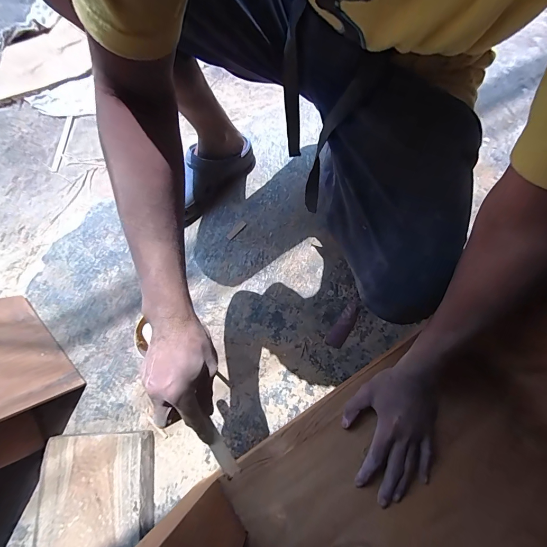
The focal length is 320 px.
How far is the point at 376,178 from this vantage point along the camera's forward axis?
15.71 inches

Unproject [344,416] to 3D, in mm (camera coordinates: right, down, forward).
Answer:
(105, 209, 453)

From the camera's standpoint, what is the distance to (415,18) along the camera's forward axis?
0.268 metres

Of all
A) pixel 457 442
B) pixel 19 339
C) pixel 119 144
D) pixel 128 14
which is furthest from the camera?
pixel 19 339

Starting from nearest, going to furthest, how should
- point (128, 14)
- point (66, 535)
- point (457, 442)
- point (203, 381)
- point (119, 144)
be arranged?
point (128, 14) < point (119, 144) < point (203, 381) < point (457, 442) < point (66, 535)

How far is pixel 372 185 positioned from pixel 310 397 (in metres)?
0.408

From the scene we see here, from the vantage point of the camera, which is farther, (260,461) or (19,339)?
(19,339)

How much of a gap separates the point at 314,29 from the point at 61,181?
803 millimetres

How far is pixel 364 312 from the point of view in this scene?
646mm

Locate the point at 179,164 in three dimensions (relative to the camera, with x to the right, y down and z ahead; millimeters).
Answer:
(-104, -122, 367)

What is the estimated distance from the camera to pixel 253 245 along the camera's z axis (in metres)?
0.710

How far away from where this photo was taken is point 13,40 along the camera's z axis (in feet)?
3.483

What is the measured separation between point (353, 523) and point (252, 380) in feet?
0.924

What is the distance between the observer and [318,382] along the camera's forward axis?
23.97 inches

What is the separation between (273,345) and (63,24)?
3.993 feet

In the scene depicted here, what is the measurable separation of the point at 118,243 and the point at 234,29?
49.1 cm

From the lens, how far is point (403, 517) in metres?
0.417

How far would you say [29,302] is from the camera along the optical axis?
687 millimetres

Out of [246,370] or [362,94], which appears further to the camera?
[246,370]

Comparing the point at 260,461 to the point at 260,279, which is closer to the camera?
the point at 260,461

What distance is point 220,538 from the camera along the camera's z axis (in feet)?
1.160

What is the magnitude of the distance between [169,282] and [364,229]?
244 mm

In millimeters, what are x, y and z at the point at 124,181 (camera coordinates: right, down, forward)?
(-152, -93, 336)
